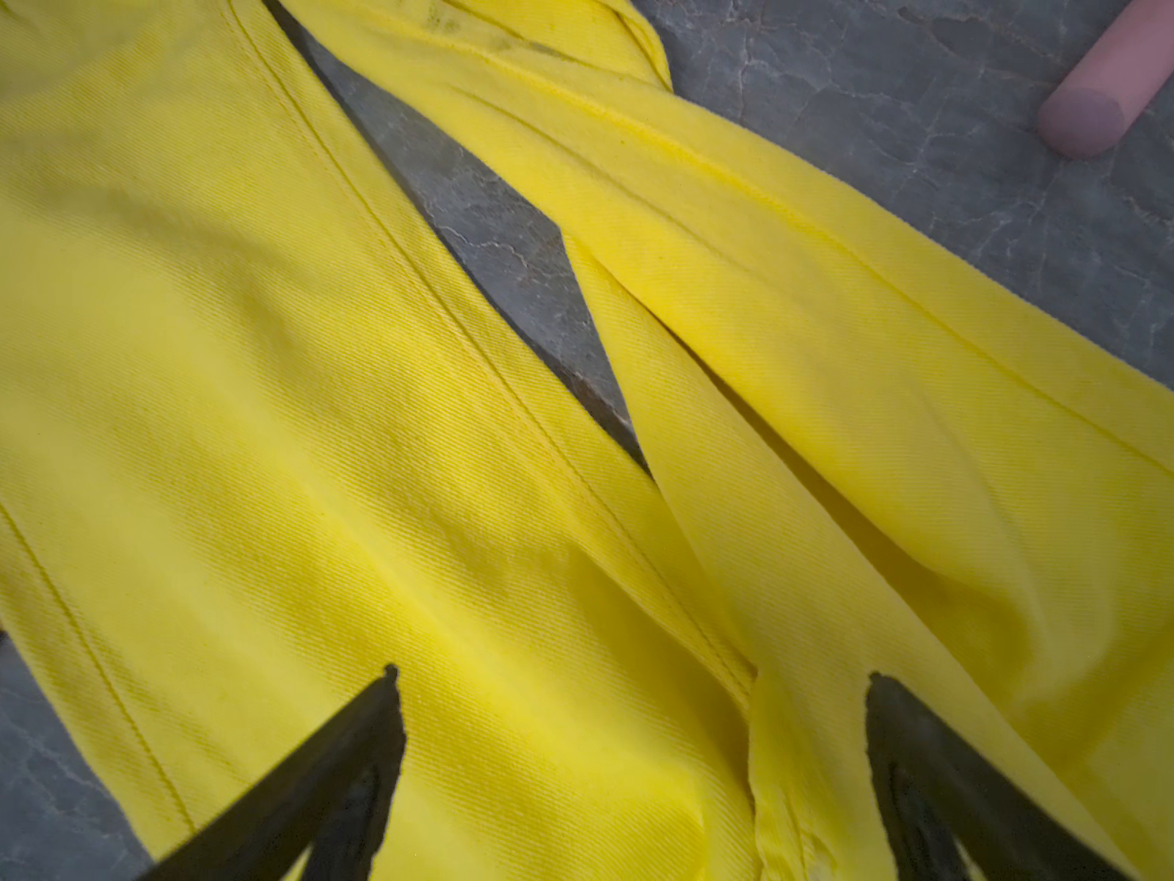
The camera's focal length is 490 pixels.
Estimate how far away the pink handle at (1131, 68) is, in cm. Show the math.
True size ≈ 2.5 cm
Opposite edges: (1097, 39), (1158, 91)
Size in pixels = √((1158 - 1097)² + (91 - 39)²) = 80 px
Depth = focal length · true size / size in pixels = 490 · 2.5 / 80 = 15.3 cm
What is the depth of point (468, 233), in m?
0.18
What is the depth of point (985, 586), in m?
0.16
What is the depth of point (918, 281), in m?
0.17
